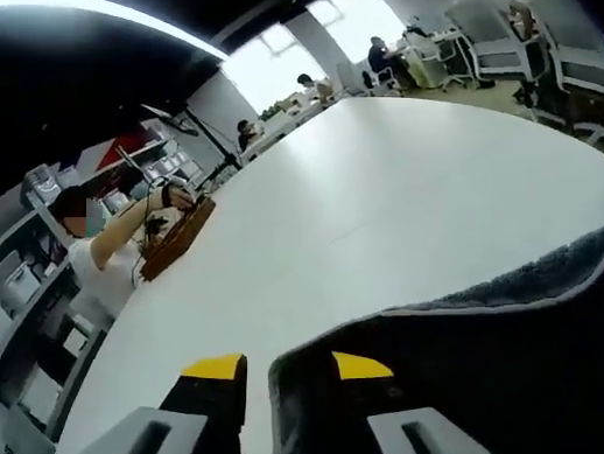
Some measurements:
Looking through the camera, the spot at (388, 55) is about 357.1cm away.
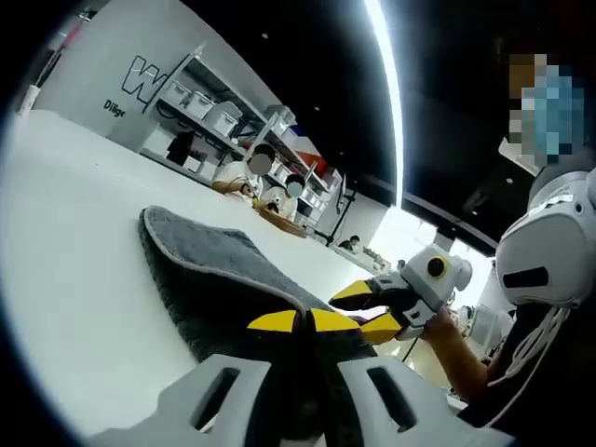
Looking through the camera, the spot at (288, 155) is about 362.8cm away.
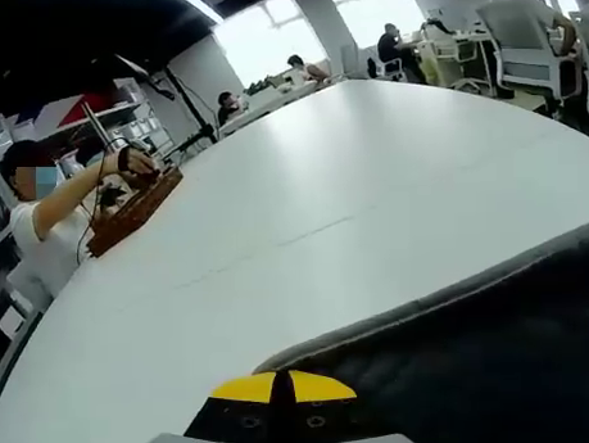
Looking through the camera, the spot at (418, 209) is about 17.2cm away.
